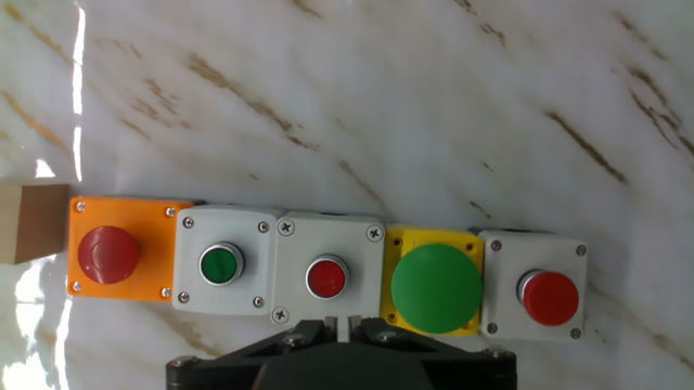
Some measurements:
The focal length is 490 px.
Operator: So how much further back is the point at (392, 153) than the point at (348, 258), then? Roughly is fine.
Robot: 8cm
